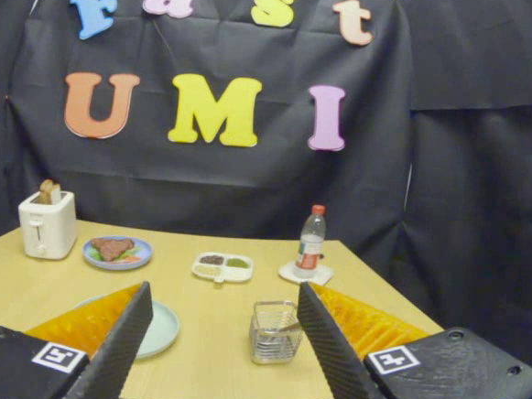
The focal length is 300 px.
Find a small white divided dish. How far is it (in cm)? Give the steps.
Location: (222, 266)
Opposite edges: (192, 266), (253, 270)
Apparent span = sqrt((253 - 192)^2 + (270 - 266)^2) = 61 px
Physical span: about 16.5 cm
Depth = focal length * physical span / apparent span = 300 * 16.5 / 61 = 81.1 cm
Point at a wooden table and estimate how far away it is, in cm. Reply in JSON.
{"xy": [210, 365], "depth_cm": 37.3}
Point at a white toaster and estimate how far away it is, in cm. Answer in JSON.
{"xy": [48, 224], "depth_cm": 62.0}
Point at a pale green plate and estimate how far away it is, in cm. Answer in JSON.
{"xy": [161, 328], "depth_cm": 45.4}
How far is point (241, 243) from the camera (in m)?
0.99
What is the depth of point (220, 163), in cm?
115.2
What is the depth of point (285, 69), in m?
1.11
